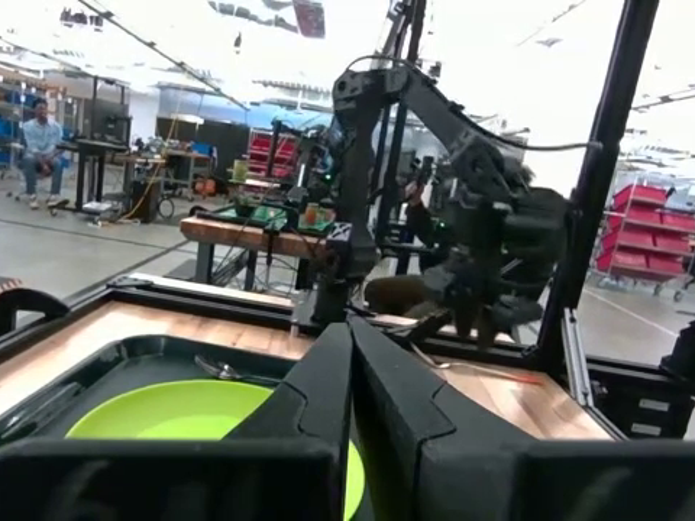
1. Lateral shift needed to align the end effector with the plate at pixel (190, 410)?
Left 13.5 centimetres.
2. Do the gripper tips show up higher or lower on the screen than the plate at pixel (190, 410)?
Higher.
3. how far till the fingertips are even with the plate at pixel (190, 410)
Roughly 30.0 centimetres.
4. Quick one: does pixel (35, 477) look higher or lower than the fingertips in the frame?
Lower.
